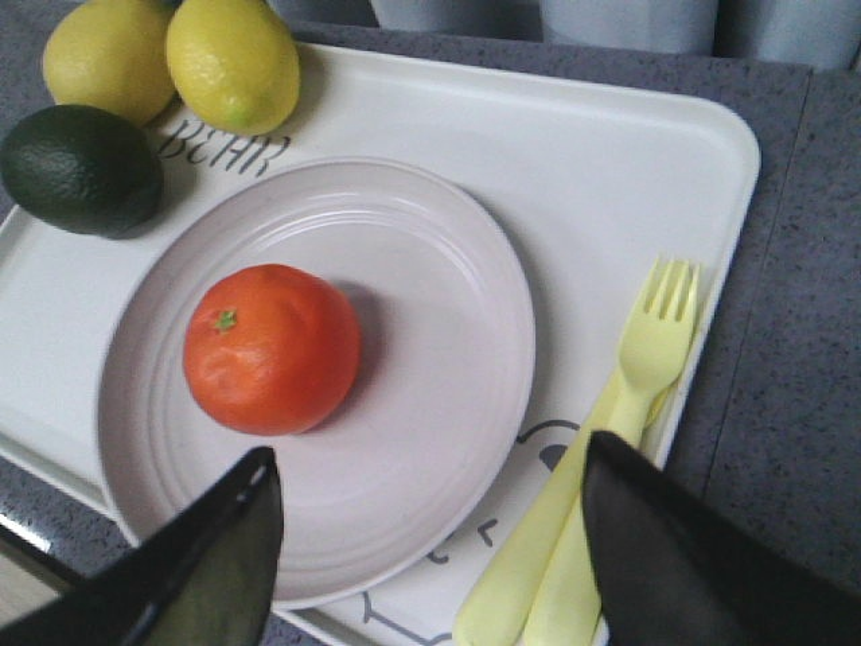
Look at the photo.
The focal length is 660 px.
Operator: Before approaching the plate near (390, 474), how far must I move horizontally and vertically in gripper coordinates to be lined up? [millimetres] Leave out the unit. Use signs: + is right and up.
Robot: -16, -81
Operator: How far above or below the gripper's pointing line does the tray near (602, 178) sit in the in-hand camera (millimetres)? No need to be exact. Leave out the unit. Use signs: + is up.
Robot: 23
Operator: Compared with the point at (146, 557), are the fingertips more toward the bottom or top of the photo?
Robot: top
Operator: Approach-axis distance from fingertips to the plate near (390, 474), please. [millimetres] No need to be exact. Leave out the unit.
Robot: 122
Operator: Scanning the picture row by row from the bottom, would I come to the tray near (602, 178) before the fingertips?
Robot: no
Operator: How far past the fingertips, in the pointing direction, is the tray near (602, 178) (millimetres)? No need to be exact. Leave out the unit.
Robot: 190
